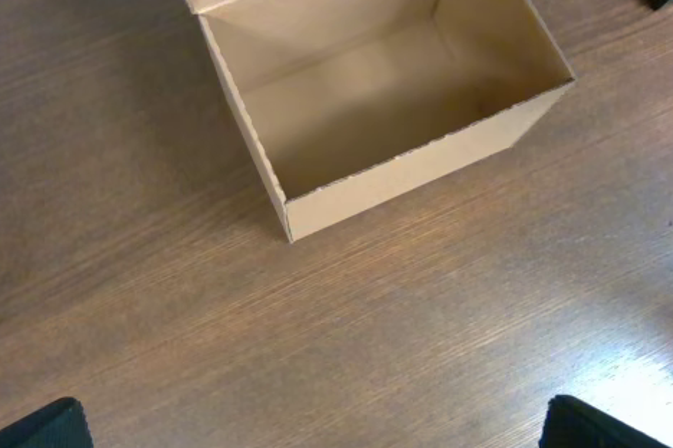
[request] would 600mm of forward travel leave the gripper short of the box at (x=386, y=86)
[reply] No.
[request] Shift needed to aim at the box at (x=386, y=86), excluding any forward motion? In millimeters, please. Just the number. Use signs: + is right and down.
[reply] (+53, -28)
